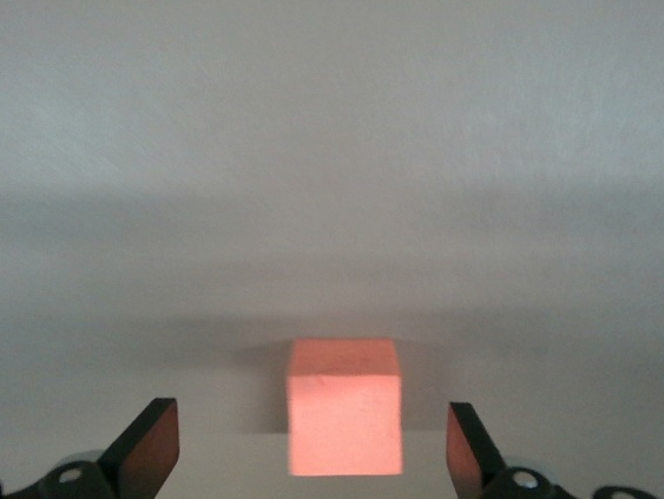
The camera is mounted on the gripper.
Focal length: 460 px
[request] Check: the surface at (10, 380) nearer than 100 millimetres to camera? (yes/no)
[reply] No
[request] Is there an orange block in this image? (yes/no)
[reply] Yes
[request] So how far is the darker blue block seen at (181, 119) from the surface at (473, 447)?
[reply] The camera can't see the darker blue block from here.
